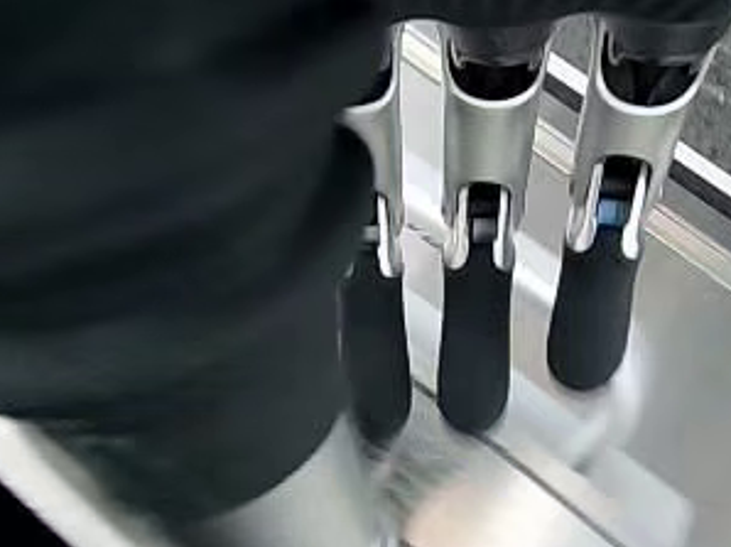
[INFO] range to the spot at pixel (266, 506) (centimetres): 6.9
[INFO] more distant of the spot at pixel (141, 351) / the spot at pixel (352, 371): spot at pixel (352, 371)
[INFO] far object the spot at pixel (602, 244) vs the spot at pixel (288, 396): spot at pixel (602, 244)
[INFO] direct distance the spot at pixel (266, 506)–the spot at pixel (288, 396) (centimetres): 1.3
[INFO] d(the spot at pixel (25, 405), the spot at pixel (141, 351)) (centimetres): 1.0
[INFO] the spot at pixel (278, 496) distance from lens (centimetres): 6.9
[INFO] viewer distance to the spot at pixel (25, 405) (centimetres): 5.8
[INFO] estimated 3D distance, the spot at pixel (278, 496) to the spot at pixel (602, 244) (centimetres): 7.4
